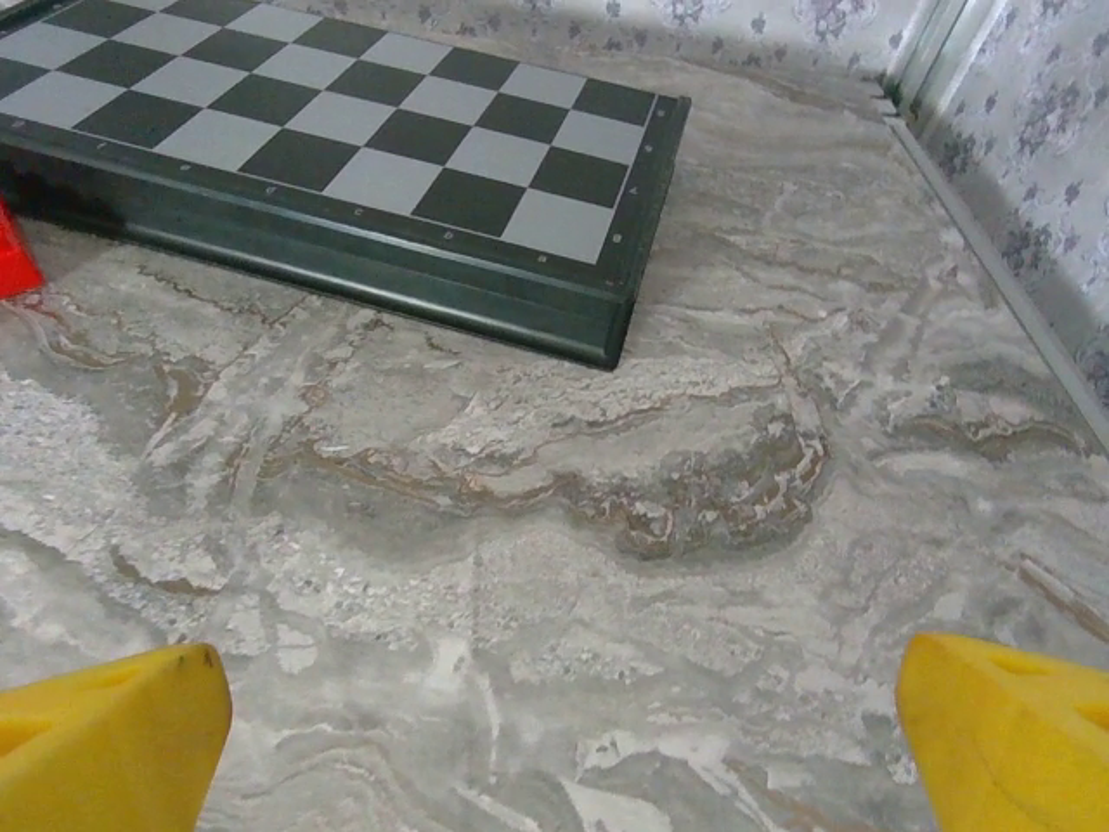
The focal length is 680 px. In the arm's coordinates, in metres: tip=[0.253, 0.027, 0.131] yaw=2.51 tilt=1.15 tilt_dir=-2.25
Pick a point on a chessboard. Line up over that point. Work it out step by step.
Chessboard: pixel (347, 156)
Where the gripper would land: (521, 827)
Error right in the image ~ -0.087 m
Error up in the image ~ 0.253 m
Image right, in the arm's axes = (cos(yaw), sin(yaw)) = (cos(2.51), sin(2.51)) = (-0.807, 0.590)
Image up, in the arm's axes = (-sin(yaw), cos(yaw)) = (-0.590, -0.807)
Move = error right * image right + error up * image up = -0.087 * (-0.807, 0.590) + 0.253 * (-0.590, -0.807) = (-0.079, -0.256) m
New position = tip + move = (0.253, 0.027) + (-0.079, -0.256) = (0.174, -0.229) m
Length of the move = sqrt((-0.079)**2 + (-0.256)**2) = 0.268 m
Lined up before moving (within 0.02 m)? 0.268 >= 0.02, so no
